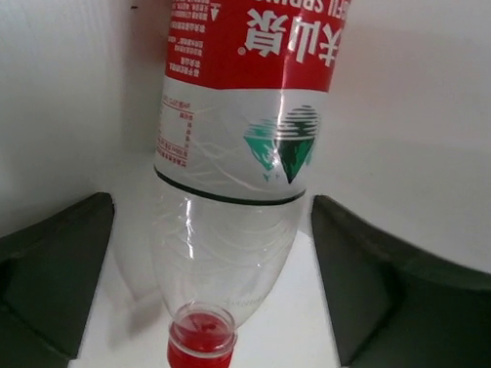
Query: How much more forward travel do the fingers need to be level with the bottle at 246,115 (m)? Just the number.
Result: 0.008
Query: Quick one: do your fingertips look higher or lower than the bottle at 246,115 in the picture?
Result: lower
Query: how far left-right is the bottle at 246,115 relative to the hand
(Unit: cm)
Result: right: 1.3
